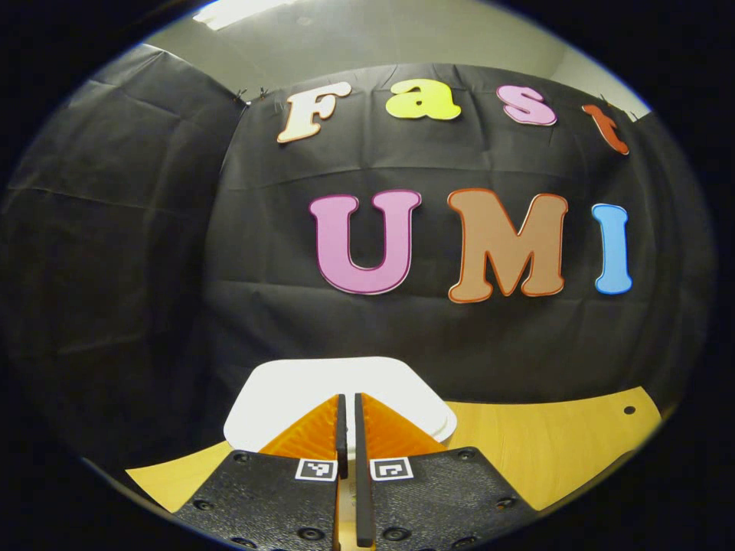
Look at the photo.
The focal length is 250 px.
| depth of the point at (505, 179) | 0.487 m |
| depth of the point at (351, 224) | 0.627 m |
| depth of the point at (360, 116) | 0.595 m |
